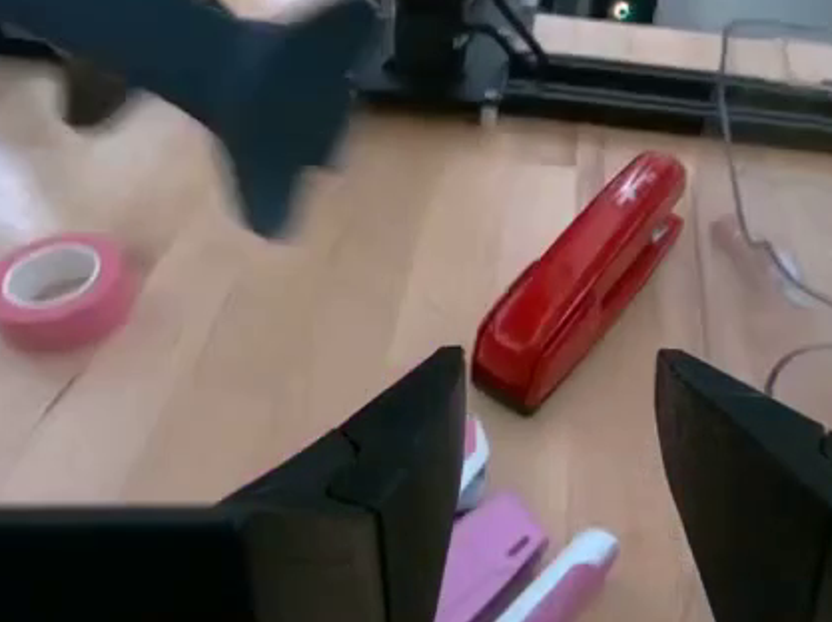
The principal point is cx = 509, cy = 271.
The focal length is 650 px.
The red stapler's position minus the fingertip position, in camera axes x right, y forward, z up, units of inches: what is it?
(0.5, 7.4, -0.1)
Quick one: the pink tape roll relative to the gripper fingertips, in inches, axes x right, y forward, z up?
(-9.7, 9.1, 0.3)
